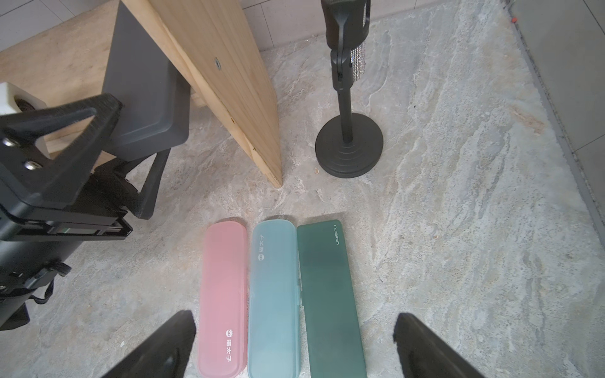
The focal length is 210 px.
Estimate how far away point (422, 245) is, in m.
0.30
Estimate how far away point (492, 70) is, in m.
0.35
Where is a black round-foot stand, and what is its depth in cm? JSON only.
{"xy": [345, 159], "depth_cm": 34.8}
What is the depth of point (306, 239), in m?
0.32
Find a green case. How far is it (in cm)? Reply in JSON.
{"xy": [337, 358], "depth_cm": 27.7}
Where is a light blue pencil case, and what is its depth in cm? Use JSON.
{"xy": [274, 326], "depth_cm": 31.0}
